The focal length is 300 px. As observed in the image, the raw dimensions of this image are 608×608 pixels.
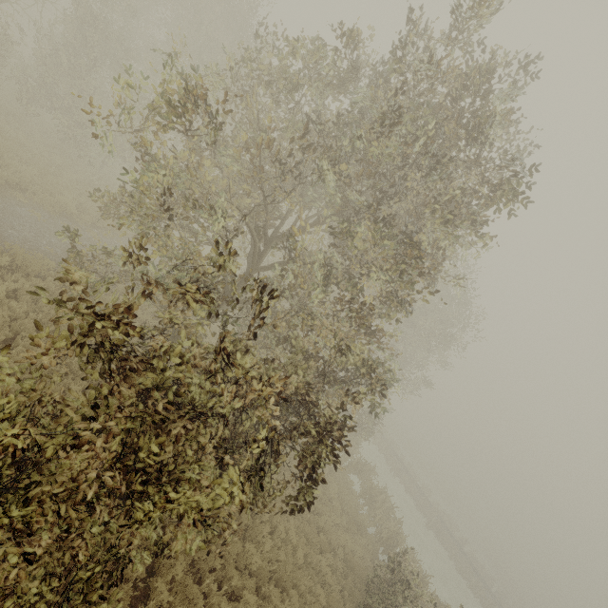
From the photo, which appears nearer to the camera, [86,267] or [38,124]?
[86,267]

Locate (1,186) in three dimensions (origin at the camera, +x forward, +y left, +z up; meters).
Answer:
(11.13, 11.08, 4.30)

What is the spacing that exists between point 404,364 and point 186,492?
22672mm

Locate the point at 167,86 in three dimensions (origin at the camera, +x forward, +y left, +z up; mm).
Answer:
(4609, 2067, 3291)

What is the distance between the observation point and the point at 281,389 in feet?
13.7

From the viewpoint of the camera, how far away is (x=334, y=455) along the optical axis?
5.17 metres

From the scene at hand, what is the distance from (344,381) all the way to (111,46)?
19518 mm

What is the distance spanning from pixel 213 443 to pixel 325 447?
7.56ft

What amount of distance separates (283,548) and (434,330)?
1462 cm

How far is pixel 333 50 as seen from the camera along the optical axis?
6.00 m

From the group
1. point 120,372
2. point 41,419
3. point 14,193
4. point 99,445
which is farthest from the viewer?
point 14,193

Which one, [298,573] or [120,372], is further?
[298,573]

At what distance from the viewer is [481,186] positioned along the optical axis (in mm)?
5223

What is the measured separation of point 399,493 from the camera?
33406mm

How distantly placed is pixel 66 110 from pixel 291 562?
22.7 metres

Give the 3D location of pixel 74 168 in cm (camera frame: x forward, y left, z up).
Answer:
(1686, 1272, 751)

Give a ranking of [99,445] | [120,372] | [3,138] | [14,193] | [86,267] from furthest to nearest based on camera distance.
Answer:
1. [3,138]
2. [14,193]
3. [86,267]
4. [120,372]
5. [99,445]

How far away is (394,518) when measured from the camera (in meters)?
20.5

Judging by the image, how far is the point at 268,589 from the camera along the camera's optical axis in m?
8.83

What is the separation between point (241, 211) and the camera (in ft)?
24.8

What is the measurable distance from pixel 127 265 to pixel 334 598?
42.9 feet

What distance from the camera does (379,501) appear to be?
19969 millimetres

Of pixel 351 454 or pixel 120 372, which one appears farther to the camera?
pixel 351 454
